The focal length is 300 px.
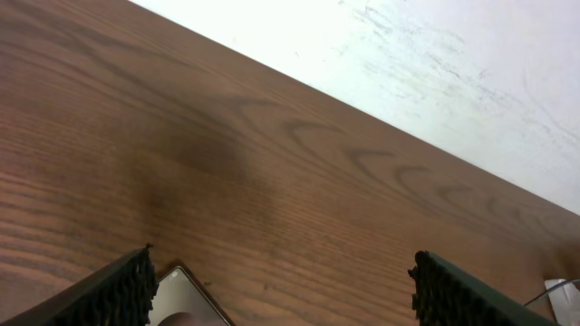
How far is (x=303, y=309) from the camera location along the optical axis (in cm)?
32.3

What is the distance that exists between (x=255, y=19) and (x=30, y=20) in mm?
258

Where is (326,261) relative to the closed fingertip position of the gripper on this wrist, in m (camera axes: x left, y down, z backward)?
(-0.043, 0.087, -0.269)

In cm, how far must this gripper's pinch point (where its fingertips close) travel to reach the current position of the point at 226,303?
23.2

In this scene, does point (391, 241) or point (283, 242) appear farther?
point (391, 241)

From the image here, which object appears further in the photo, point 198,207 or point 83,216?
point 198,207

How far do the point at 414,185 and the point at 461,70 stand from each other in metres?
0.195

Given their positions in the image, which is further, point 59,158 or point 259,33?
point 259,33

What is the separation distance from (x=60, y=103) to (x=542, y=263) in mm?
840

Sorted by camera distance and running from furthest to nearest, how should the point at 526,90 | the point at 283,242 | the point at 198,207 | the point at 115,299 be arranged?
the point at 526,90
the point at 283,242
the point at 198,207
the point at 115,299

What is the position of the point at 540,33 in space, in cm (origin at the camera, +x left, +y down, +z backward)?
(-32.2, -17.0, -37.9)

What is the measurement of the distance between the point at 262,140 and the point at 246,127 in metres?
0.028

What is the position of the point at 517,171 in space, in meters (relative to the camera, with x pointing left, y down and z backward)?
(-0.490, 0.017, -0.637)

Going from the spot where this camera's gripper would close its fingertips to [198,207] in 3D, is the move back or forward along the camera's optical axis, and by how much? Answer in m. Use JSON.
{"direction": "forward", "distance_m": 0.226}

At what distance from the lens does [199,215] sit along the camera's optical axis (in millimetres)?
318

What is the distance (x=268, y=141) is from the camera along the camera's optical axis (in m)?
0.405

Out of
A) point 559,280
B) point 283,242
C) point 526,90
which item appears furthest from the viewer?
point 559,280

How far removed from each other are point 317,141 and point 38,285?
34.7cm

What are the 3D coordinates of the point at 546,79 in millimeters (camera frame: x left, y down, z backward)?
(-380, -126, -436)

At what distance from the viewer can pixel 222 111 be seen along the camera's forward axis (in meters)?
0.392

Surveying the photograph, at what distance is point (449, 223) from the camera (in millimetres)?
506

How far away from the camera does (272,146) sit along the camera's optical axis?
0.404 metres

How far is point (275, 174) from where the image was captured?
1.265ft

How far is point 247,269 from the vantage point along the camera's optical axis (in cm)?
31.6

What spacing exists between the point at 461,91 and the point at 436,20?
14.5 centimetres

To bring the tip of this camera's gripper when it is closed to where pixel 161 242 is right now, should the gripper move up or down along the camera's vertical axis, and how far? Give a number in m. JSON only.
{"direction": "down", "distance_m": 0.044}

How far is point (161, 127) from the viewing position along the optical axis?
1.124 feet
